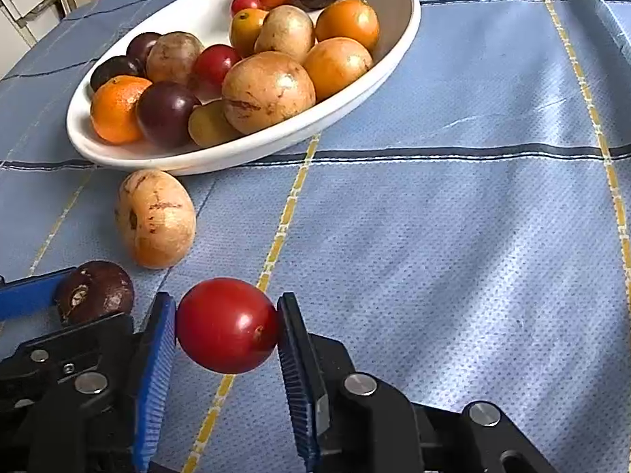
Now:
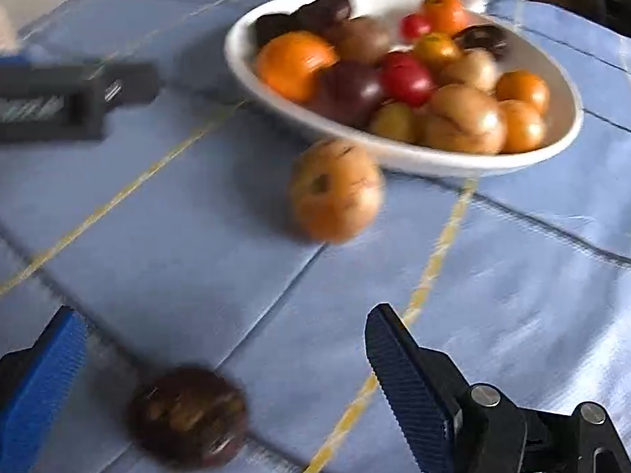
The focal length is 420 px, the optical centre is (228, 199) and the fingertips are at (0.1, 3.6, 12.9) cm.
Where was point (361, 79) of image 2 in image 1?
[169, 98]
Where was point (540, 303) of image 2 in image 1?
[409, 244]
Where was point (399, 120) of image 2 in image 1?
[204, 121]
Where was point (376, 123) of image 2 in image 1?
[190, 133]
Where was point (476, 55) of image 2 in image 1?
[277, 14]
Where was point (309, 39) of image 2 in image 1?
[120, 81]
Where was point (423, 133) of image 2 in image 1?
[230, 123]
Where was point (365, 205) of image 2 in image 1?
[170, 224]
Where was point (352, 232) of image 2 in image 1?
[179, 250]
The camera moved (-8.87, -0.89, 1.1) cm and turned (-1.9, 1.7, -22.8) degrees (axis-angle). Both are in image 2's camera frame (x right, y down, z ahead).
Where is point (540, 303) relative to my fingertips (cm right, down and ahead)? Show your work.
Same point in image 1: (409, 244)
Lens distortion: too large to triangulate
Depth ≈ 15.2 cm
Right of the camera ≈ 14.6 cm
Down from the camera ≈ 4.9 cm
Offset = (right, down, depth) - fingertips = (14.6, 4.9, 15.2) - (0.1, 3.6, 12.9) = (14.5, 1.3, 2.3) cm
Between the fingers? no
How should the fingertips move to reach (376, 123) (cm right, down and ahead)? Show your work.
Same point in image 1: (190, 133)
Lens distortion: small
Without the rotation = (190, 133) rotated by (1.9, -1.7, 22.8) degrees = (209, 107)
Shift in x = 209 - 376 = -167 px
Pixels from centre = 209 - 228 = -19 px
Depth = (focal length × move right - pixels from centre × move ahead) / shift = (420 × (-8.87) - (-19) × 1.1) / (-167) = (-3725.4 - (-20.9)) / (-167) = -3704.5 / (-167) = 22.2 cm
Right of the camera ≈ 8.3 cm
Down from the camera ≈ -4.3 cm
Offset = (right, down, depth) - fingertips = (8.3, -4.3, 22.2) - (0.1, 3.6, 12.9) = (8.2, -7.9, 9.3) cm
Between the fingers? no
